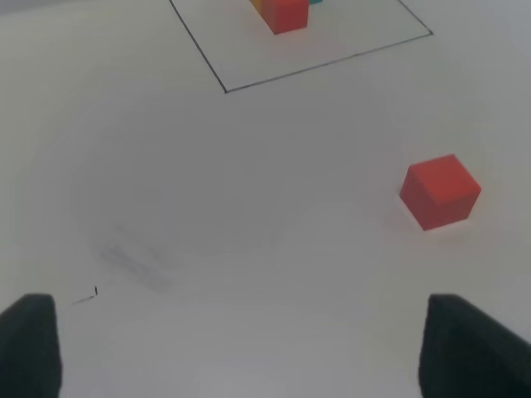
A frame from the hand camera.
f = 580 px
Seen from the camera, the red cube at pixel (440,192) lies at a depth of 45 cm.
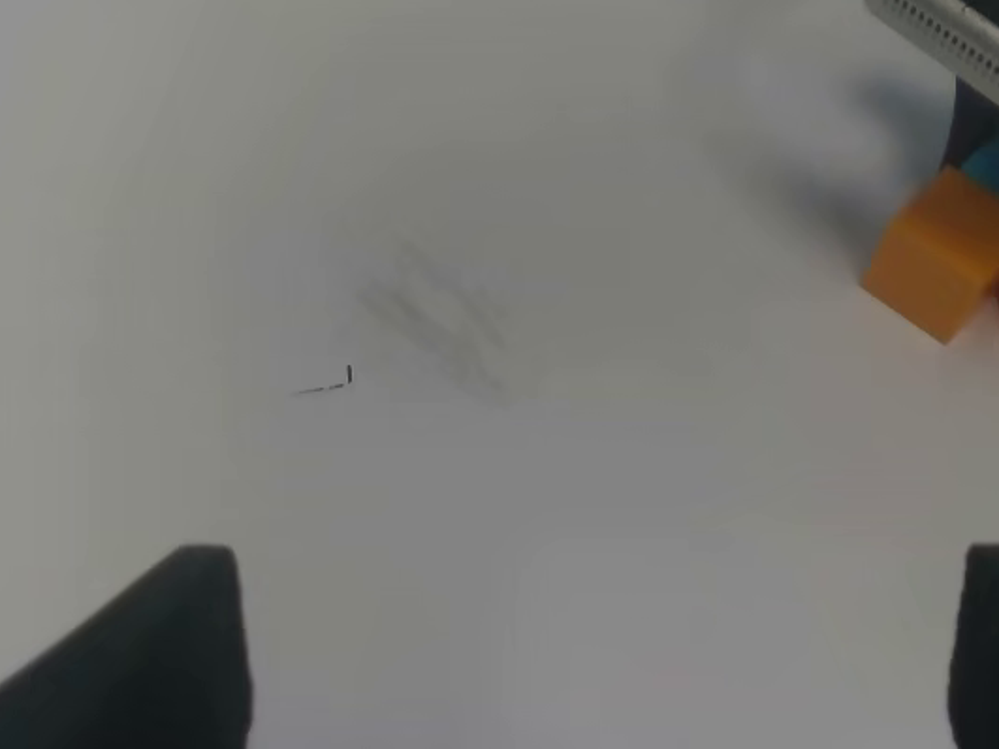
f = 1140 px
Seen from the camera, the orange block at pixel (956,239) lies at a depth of 38 cm.
